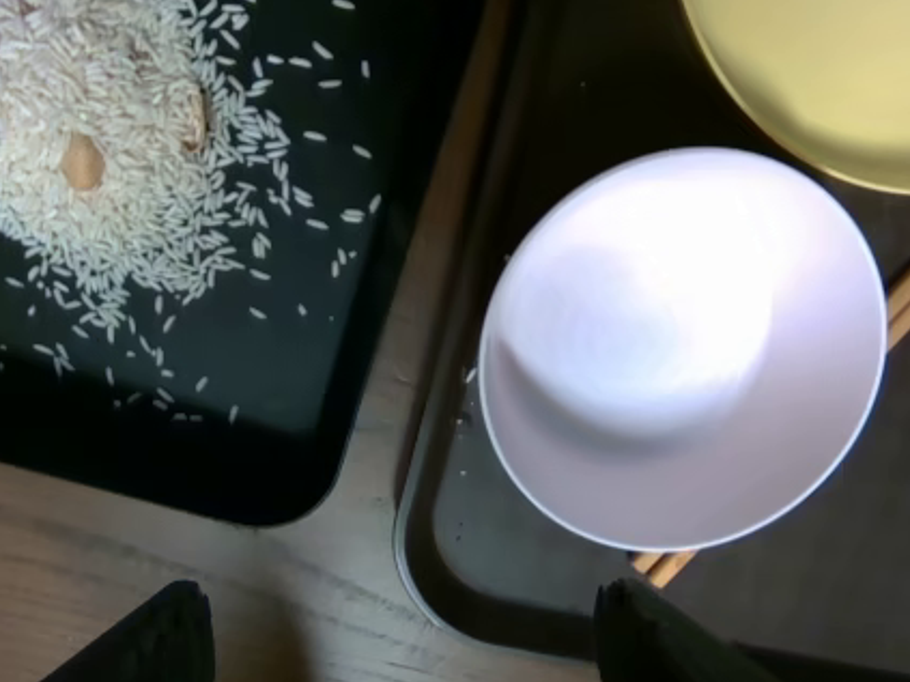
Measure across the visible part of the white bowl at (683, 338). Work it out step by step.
True size ≈ 11.9 cm
Edges: (532, 500), (832, 200)
Size in pixels = sqrt((832 - 532)^2 + (500 - 200)^2) = 424 px
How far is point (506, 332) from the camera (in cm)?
23.8
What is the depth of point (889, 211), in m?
0.237
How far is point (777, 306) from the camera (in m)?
0.233
